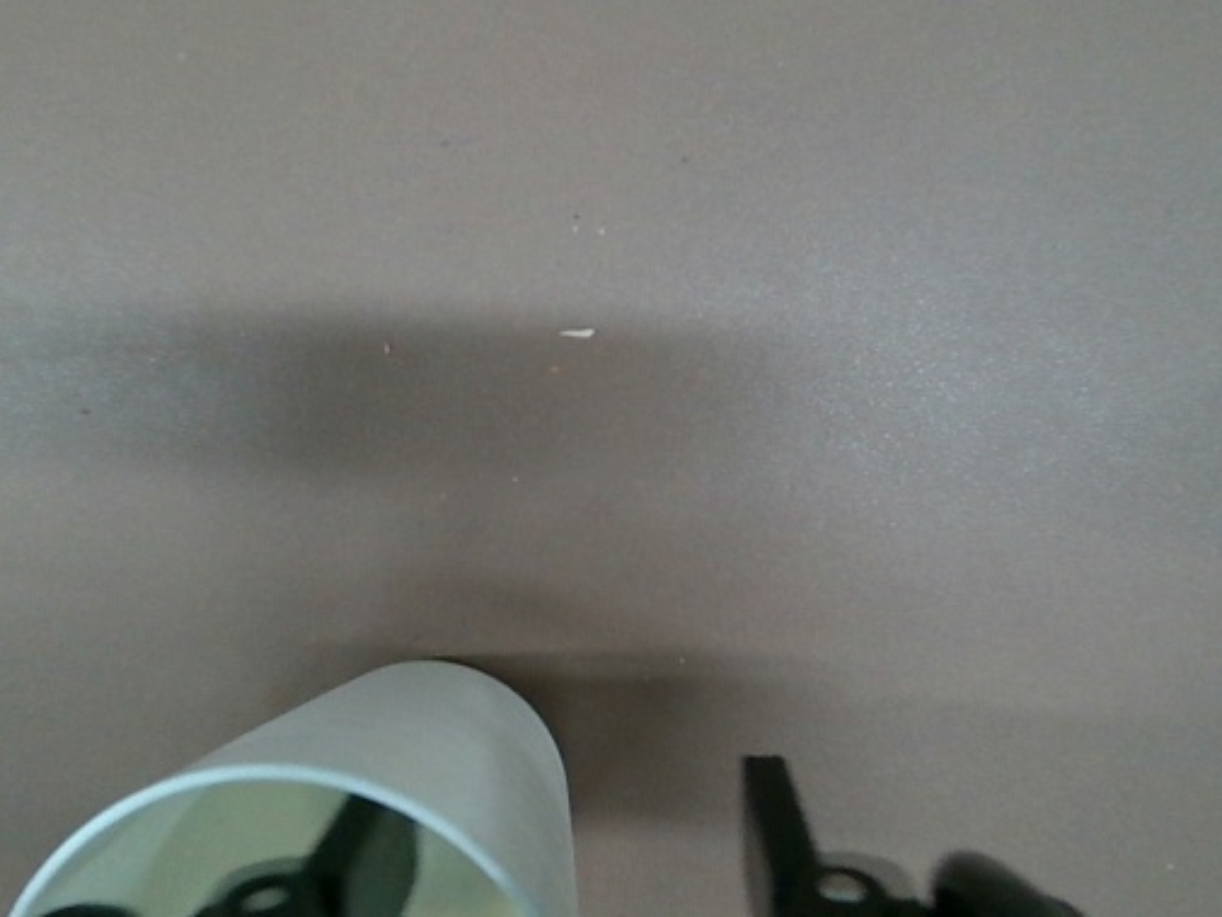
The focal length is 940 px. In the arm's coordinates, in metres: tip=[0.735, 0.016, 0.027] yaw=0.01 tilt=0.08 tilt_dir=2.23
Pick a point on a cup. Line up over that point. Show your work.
Cup: at (436, 770)
Where the gripper would land: (570, 797)
Error right in the picture: about -0.014 m
Error up in the picture: about 0.019 m
Picture right, in the arm's axes = (cos(yaw), sin(yaw)) = (cos(0.01), sin(0.01)) = (1.000, 0.010)
Picture up, in the arm's axes = (-sin(yaw), cos(yaw)) = (-0.010, 1.000)
Move = error right * picture right + error up * picture up = -0.014 * (1.000, 0.010) + 0.019 * (-0.010, 1.000) = (-0.014, 0.019) m
Goal = tip + move = (0.735, 0.016) + (-0.014, 0.019) = (0.721, 0.035) m
Distance to move = sqrt((-0.014)^2 + 0.019^2) = 0.024 m
Lined up already (within 0.02 m)? 0.024 >= 0.02, so no
